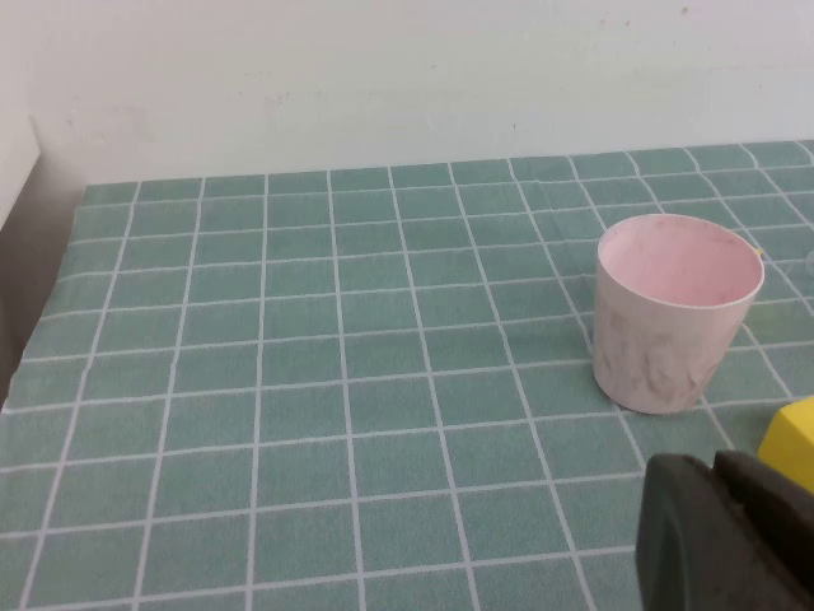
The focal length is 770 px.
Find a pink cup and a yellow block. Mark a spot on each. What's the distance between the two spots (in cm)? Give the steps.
Pink cup: pixel (679, 279), depth ≈ 42.7 cm
Yellow block: pixel (786, 448), depth ≈ 37.4 cm
Offset across the image ≈ 9.0 cm
Depth offset = 42.7 - 37.4 = 5.3 cm
Distance = sqrt(offset across the image^2 + depth offset^2) = sqrt(9.0^2 + 5.3^2) = 10.4 cm
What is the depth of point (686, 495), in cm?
9.8
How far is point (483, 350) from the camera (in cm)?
46.2
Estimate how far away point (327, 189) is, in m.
0.608
